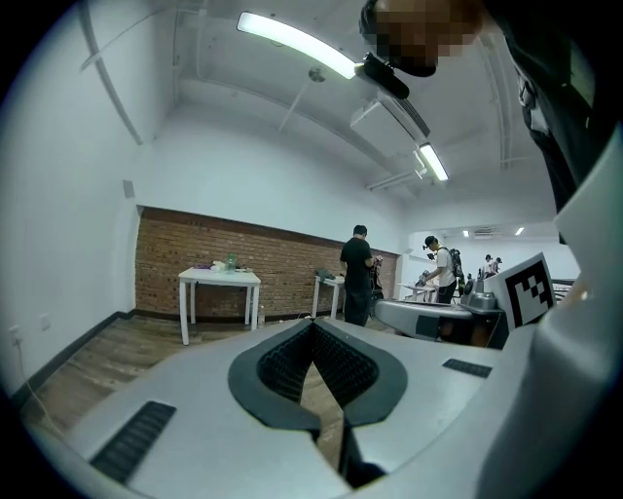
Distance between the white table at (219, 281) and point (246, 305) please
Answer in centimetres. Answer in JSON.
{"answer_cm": 82.4}
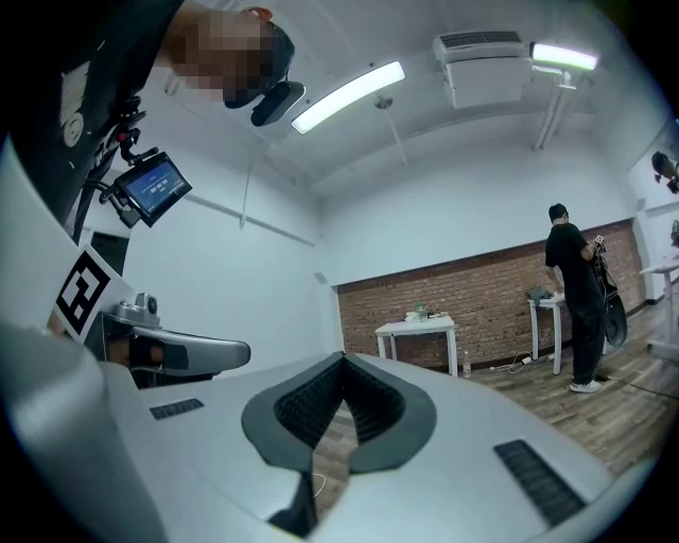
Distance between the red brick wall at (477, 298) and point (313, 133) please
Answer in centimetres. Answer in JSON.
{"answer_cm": 306.2}
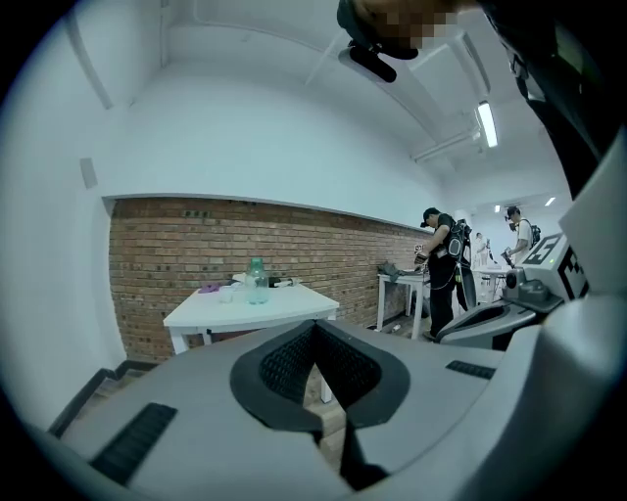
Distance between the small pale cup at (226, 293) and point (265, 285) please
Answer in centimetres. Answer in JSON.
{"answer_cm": 20.6}
